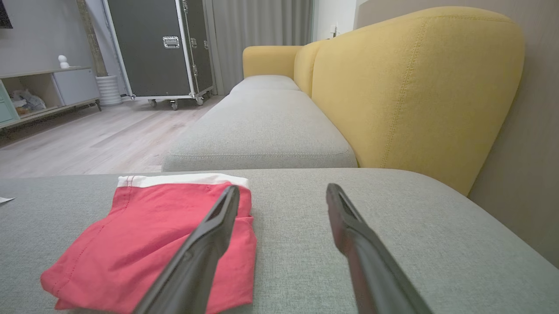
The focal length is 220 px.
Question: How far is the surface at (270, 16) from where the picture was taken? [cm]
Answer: Around 295.3 centimeters.

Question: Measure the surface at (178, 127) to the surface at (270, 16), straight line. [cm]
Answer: Looks like 221.2 centimeters.

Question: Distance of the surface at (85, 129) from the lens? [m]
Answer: It's 1.859 meters away.

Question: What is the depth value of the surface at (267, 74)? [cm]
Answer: Depth: 252.6 centimeters.

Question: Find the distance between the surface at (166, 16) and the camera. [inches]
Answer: 79.4 inches.

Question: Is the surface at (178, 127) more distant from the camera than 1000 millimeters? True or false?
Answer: true

